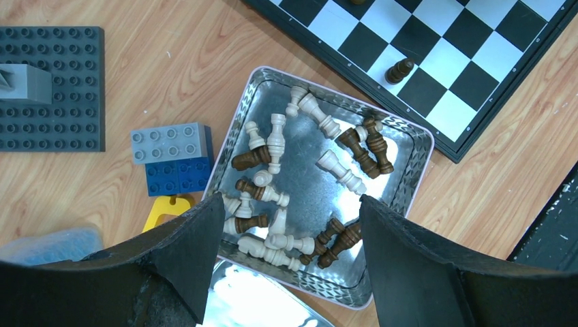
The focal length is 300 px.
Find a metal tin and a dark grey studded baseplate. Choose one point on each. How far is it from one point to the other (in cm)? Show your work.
Metal tin: pixel (416, 143), depth ~ 29.2 cm
Dark grey studded baseplate: pixel (80, 88), depth ~ 29.8 cm
Difference in the image plane ~ 34.4 cm
Depth difference = 29.8 - 29.2 = 0.6 cm
Total distance = sqrt(difference in the image plane**2 + depth difference**2) = sqrt(34.4**2 + 0.6**2) = 34.4 cm
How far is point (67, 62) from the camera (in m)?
0.298
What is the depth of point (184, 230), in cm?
9.5
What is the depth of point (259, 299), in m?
0.295
